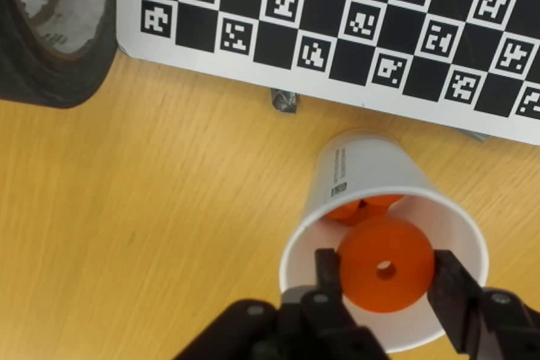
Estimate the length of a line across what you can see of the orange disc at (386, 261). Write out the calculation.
Real size ≈ 3.7 cm
Edges: (382, 216), (391, 311)
Apparent size = √((391 − 382)² + (311 − 216)²) = 95 px
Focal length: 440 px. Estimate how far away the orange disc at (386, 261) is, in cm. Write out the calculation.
Depth = focal length × real size ÷ apparent size = 440 × 3.7 ÷ 95 = 17.1 cm
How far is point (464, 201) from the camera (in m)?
0.288
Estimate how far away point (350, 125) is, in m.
0.262
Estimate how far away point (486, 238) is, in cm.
30.3
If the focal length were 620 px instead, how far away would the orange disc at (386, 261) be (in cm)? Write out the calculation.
Depth = focal length × real size ÷ apparent size = 620 × 3.7 ÷ 95 = 24.1 cm
